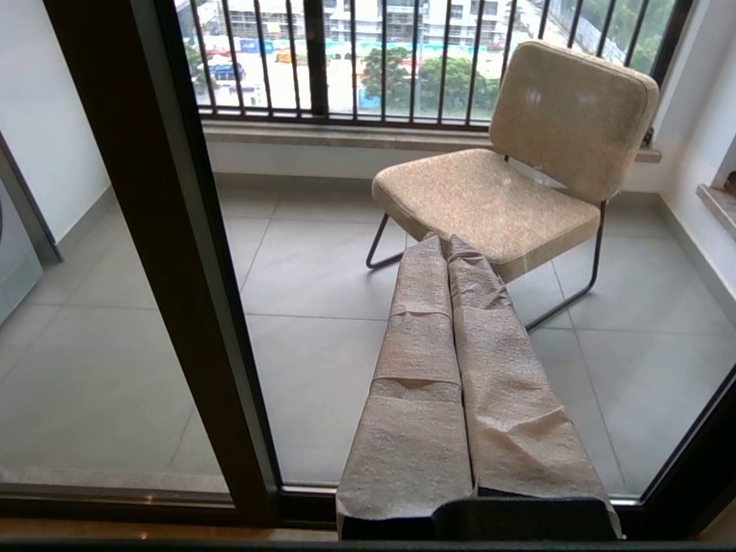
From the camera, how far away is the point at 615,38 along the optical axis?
1.922 metres

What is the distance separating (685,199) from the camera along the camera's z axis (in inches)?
77.15

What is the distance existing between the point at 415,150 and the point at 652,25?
3.414 ft

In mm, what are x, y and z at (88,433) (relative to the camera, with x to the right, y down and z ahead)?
(-763, 435, 1426)

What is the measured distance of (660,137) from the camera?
2038 millimetres

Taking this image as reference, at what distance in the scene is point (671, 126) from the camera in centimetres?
199.2

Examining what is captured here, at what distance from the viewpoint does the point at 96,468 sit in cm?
134.8

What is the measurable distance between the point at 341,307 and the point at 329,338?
0.139 meters

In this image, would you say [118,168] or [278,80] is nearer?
[118,168]

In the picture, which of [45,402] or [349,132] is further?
[349,132]

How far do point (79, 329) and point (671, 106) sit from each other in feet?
7.628

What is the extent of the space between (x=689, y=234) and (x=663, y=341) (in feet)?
1.883

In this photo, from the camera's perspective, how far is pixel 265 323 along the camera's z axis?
5.699 ft

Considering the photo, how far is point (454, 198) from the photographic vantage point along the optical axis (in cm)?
160.1

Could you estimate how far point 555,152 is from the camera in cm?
163.4

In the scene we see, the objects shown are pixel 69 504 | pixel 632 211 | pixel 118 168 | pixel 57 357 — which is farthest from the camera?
pixel 632 211

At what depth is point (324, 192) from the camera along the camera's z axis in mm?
2264

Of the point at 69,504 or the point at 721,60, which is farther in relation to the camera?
the point at 721,60

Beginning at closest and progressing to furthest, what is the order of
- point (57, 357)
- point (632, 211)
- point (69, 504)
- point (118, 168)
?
point (118, 168) < point (69, 504) < point (57, 357) < point (632, 211)

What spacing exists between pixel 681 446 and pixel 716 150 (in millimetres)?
1334

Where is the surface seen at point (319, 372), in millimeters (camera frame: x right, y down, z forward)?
(-143, 303, 1579)

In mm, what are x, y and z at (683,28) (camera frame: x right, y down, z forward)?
(1215, -952, 1844)

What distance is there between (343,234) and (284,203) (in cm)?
34.3
